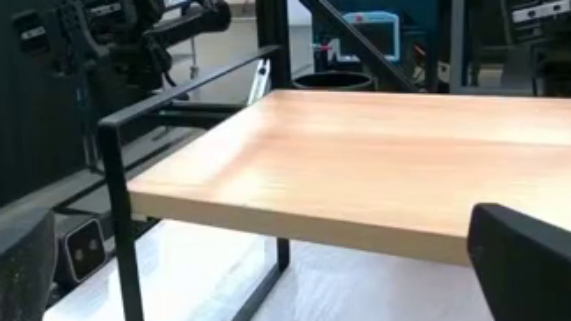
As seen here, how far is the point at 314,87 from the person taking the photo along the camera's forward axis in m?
0.647

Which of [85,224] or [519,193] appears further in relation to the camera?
[85,224]

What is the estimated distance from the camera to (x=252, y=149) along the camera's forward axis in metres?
0.299

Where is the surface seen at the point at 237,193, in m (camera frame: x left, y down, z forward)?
(0.022, 0.014, 0.244)

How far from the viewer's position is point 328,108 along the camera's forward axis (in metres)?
0.369

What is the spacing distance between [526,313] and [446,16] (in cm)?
288.7

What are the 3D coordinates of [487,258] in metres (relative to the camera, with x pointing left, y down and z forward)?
(-0.035, 0.017, 0.107)

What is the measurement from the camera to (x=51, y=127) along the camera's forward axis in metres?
2.852

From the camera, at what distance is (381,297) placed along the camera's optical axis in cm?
43.3

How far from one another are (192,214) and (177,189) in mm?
16

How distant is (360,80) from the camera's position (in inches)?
25.17

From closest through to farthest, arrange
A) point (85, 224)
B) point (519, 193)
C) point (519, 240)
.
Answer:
point (519, 240)
point (519, 193)
point (85, 224)

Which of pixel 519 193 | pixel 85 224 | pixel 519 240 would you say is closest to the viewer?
pixel 519 240

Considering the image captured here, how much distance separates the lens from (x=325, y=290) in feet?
1.451

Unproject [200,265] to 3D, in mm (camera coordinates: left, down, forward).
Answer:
(73, 87, 472)

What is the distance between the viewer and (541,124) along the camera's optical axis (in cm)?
31.7

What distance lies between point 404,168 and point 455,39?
2682 mm

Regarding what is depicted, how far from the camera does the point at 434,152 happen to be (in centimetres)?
28.3

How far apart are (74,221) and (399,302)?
26.9 centimetres

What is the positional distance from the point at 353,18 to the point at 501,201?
2.569m

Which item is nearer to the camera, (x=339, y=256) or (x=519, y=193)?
(x=519, y=193)

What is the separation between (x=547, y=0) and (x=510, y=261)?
51.6cm
